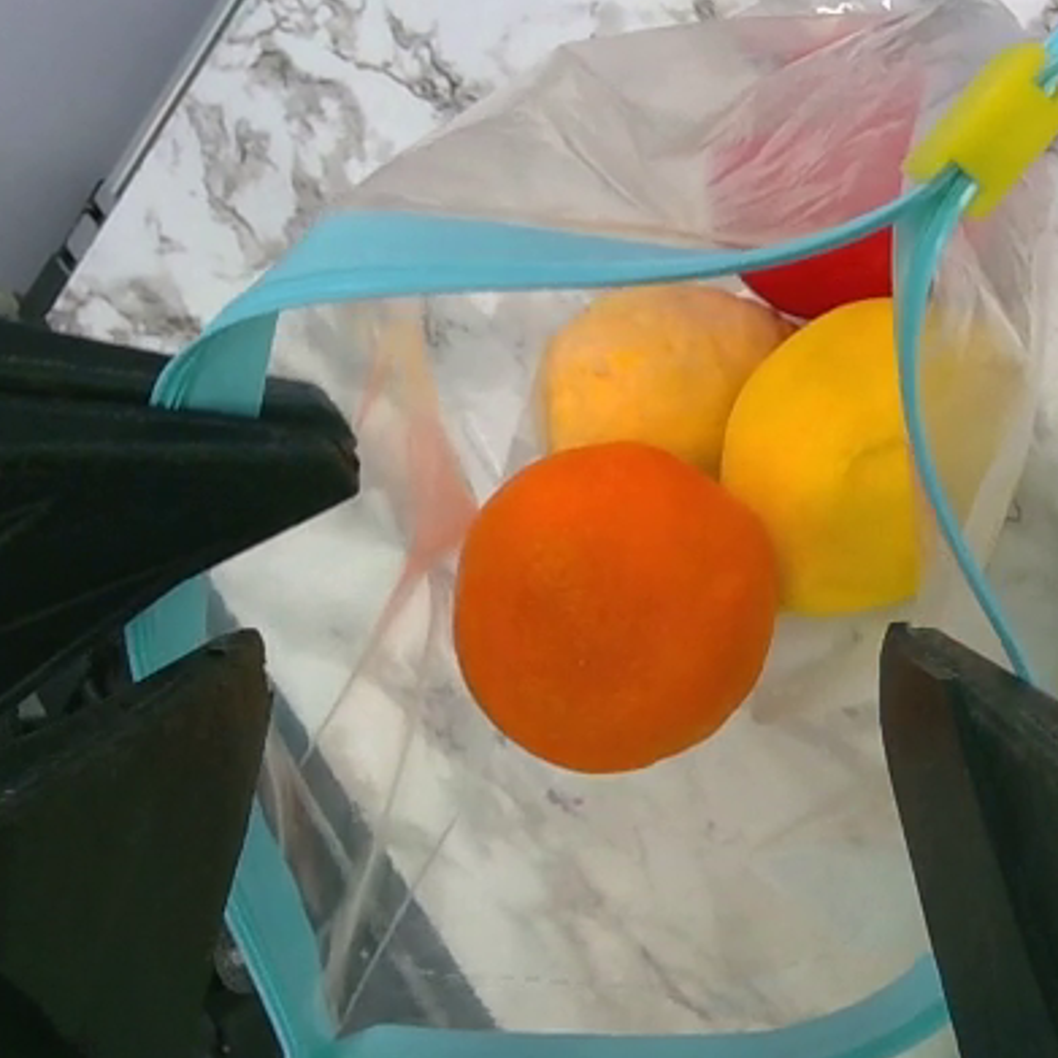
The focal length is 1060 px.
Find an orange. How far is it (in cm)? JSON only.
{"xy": [615, 583], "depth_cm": 22.2}
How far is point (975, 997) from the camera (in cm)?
11.2
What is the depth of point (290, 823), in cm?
42.9
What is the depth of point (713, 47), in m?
0.35
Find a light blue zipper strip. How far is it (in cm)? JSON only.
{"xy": [361, 253], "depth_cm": 11.2}
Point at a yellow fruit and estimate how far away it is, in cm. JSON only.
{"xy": [650, 366], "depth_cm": 27.9}
